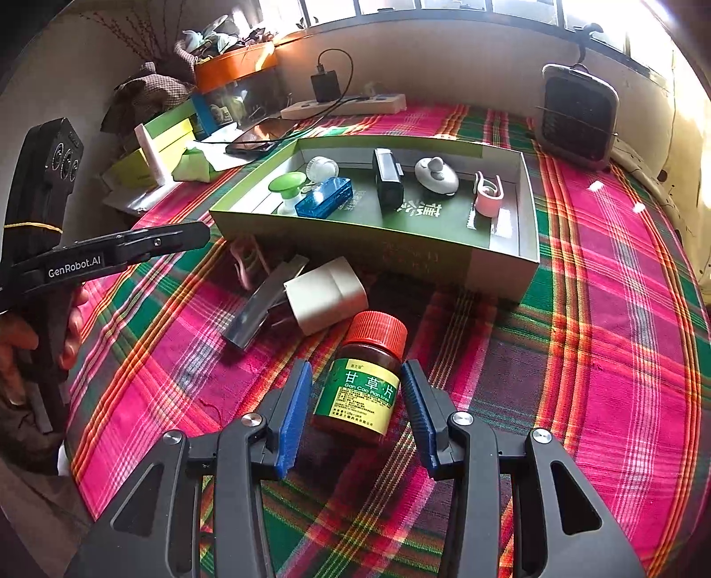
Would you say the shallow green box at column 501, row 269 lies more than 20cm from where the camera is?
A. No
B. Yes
A
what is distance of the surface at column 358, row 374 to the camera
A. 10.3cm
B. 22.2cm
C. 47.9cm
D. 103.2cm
A
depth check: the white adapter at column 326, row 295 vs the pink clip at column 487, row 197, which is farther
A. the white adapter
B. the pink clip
B
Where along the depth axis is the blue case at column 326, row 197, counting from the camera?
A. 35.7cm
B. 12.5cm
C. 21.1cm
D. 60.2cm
C
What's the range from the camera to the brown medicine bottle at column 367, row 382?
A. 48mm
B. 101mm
B
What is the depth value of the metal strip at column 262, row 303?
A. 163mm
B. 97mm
A
